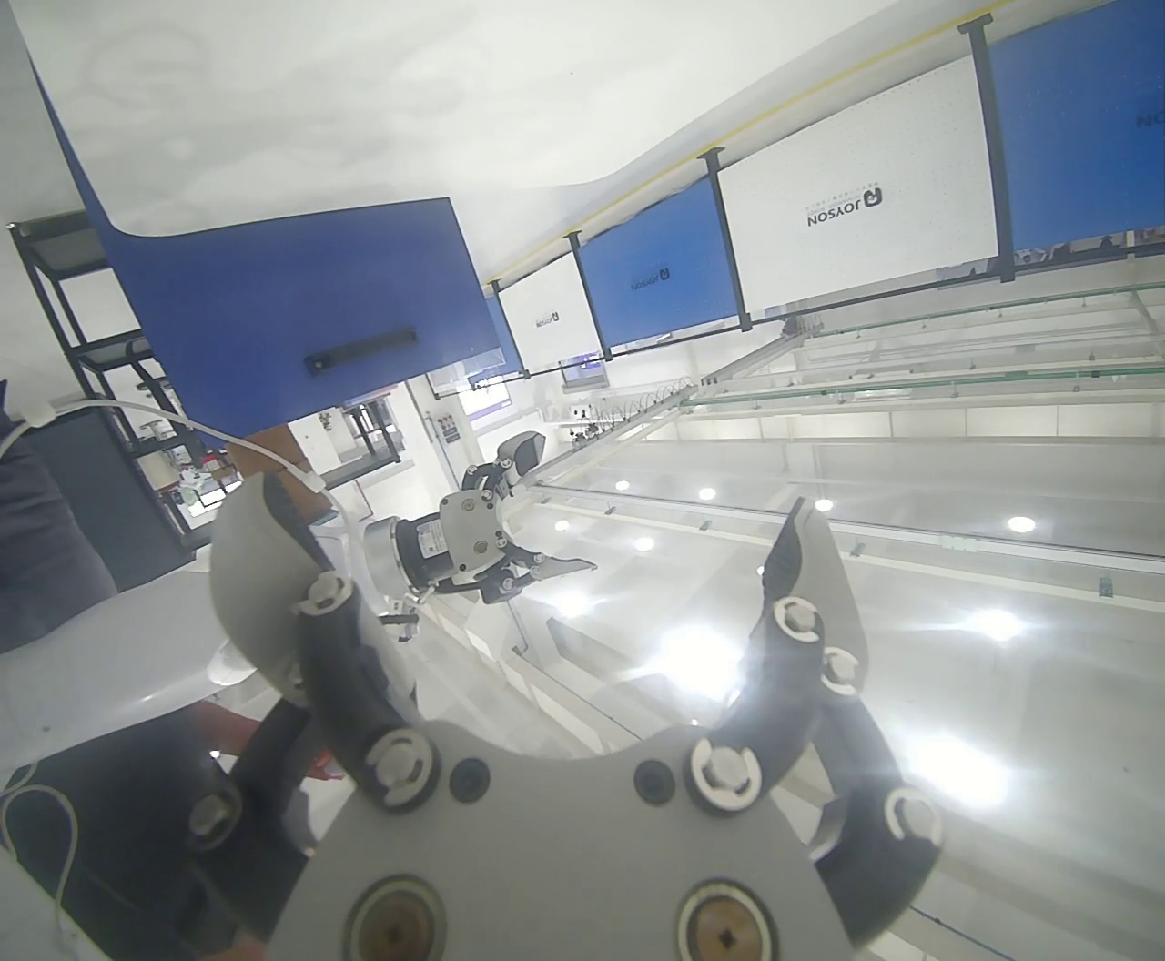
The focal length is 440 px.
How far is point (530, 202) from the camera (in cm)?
285.9
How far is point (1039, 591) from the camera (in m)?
3.19
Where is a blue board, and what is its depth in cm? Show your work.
Pixel: (657, 271)
Endpoints: (642, 211), (672, 329)
Size in pixels = sqrt((672 - 642)^2 + (329 - 211)^2) = 122 px
Physical size ≈ 92.7 cm
Distance from the camera = focal length * physical size / size in pixels = 440 * 92.7 / 122 = 334.3 cm
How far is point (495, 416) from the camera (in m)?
7.30
